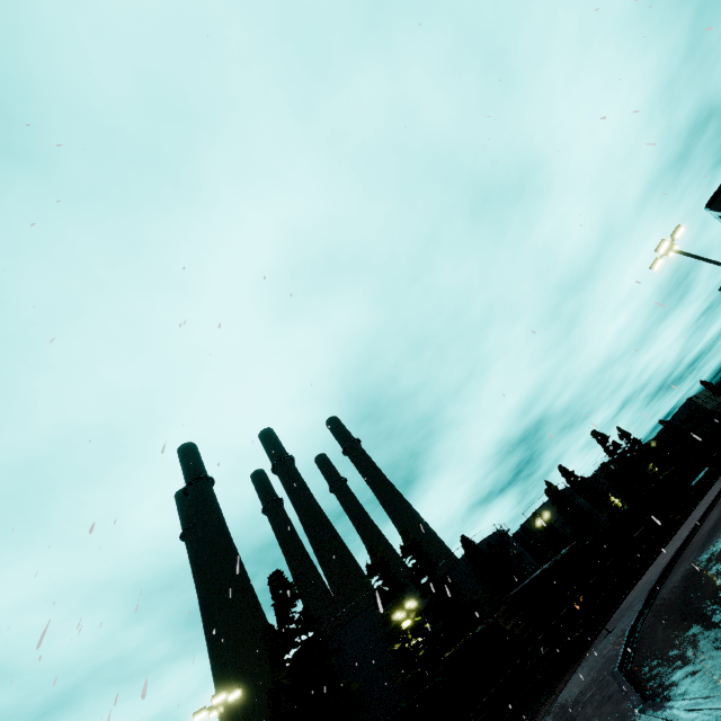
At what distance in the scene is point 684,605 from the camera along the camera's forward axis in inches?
600

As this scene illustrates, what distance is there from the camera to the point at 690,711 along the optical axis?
721 cm

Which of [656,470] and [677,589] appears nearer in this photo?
[677,589]

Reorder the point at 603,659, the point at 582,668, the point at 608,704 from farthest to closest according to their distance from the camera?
the point at 582,668 > the point at 603,659 > the point at 608,704

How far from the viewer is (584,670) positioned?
19.4 meters

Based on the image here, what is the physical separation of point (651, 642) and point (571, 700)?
479cm

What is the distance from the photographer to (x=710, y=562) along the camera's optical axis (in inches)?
688

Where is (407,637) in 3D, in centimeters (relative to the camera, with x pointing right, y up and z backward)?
(403, -2385, -3109)

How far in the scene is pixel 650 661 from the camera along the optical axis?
13.0 metres

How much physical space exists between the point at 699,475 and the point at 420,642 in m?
49.5

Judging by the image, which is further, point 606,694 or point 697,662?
point 606,694

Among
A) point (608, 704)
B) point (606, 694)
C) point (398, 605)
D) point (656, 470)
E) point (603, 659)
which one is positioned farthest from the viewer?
point (656, 470)

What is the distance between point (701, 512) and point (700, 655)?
3339 cm

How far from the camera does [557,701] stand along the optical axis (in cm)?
1883

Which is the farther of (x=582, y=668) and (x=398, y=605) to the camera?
(x=398, y=605)

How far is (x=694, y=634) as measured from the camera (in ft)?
38.0

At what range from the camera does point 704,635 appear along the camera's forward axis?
10820mm

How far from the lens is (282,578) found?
34875 mm

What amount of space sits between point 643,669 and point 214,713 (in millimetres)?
21277

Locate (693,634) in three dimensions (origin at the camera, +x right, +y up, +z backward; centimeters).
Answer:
(1076, -887, -1166)

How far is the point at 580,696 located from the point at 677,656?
6.75 metres

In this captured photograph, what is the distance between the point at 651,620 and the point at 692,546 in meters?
10.5

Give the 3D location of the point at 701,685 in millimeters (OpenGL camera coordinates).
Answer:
(8109, -7734, -8578)
